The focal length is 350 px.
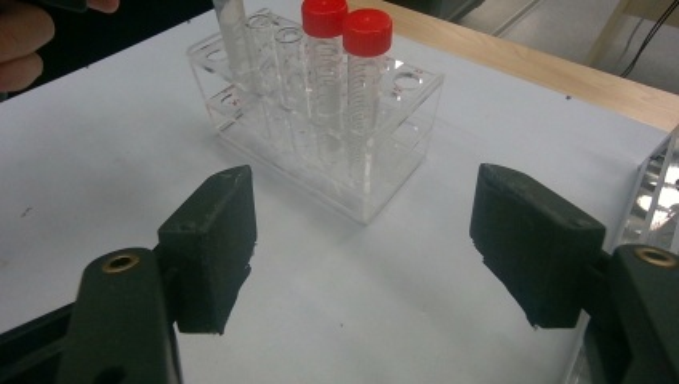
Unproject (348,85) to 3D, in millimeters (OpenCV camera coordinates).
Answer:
(4, -51, 168)

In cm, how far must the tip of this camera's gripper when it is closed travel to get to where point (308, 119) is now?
10.1

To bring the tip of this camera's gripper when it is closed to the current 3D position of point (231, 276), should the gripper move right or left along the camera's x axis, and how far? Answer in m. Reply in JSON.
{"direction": "left", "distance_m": 0.034}

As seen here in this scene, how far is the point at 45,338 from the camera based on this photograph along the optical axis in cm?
6.0

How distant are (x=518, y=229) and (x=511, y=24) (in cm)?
213.5

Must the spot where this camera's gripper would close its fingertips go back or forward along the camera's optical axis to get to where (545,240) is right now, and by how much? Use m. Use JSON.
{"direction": "back", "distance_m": 0.037}

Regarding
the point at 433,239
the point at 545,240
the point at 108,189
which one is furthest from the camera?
the point at 108,189

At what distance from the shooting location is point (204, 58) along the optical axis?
235mm

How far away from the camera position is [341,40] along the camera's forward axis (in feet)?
0.515

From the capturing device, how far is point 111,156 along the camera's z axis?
27.6cm

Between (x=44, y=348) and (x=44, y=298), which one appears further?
(x=44, y=298)

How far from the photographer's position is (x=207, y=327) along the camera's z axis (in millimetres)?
74

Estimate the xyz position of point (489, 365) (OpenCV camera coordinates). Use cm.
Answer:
(7.7, 8.9, 17.7)

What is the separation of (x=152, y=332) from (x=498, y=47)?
455 mm

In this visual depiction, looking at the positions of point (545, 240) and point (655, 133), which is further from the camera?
point (655, 133)

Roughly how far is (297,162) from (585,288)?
197 mm

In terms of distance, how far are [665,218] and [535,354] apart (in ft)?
0.315

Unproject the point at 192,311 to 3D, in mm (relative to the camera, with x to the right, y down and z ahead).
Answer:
(-31, 25, 73)

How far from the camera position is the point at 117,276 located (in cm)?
6.3

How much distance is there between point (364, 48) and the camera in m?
0.144

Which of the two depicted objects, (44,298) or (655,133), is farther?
(655,133)

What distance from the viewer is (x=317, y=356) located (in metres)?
0.182

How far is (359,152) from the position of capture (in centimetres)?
18.8

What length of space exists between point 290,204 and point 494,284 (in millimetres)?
139

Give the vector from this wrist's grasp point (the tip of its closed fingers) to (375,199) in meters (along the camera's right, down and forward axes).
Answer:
(0.016, -0.002, 0.122)

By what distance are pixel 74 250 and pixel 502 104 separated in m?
0.345

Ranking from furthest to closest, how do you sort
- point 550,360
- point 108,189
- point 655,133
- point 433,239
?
point 655,133, point 108,189, point 433,239, point 550,360
